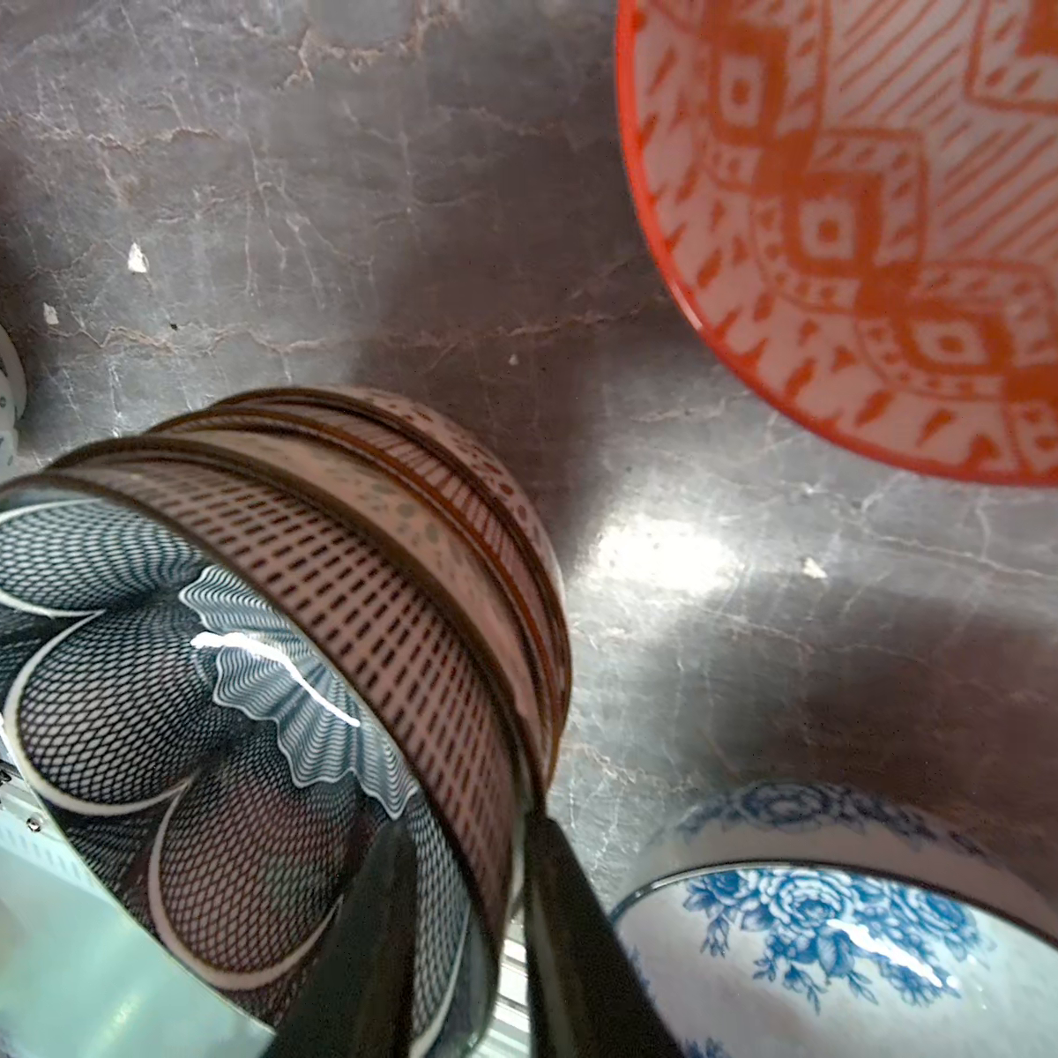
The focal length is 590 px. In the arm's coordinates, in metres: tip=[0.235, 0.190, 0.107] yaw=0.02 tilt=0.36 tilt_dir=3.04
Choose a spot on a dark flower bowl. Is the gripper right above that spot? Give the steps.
Dark flower bowl: at (175, 733)
Spot straight below the gripper: (581, 565)
Offset right in the image ≈ -0.082 m
Offset up in the image ≈ -0.019 m
Image right, in the arm's axes = (cos(yaw), sin(yaw)) = (cos(0.02), sin(0.02)) = (1.000, 0.020)
Image up, in the arm's axes = (-sin(yaw), cos(yaw)) = (-0.020, 1.000)
Move = offset right × image right + offset up × image up = -0.082 × (1.000, 0.020) + (-0.019) × (-0.020, 1.000) = (-0.082, -0.021) m
Target = tip + move = (0.235, 0.190) + (-0.082, -0.021) = (0.153, 0.169) m
Distance to move = √((-0.082)² + (-0.021)²) = 0.085 m
Lined up (within 0.02 m)? 0.085 ≥ 0.02, so no
